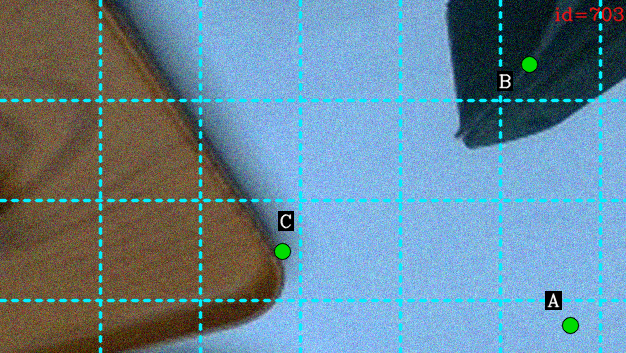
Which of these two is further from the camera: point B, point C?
point C
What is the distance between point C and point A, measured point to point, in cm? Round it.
14 cm
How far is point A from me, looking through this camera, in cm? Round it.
30 cm
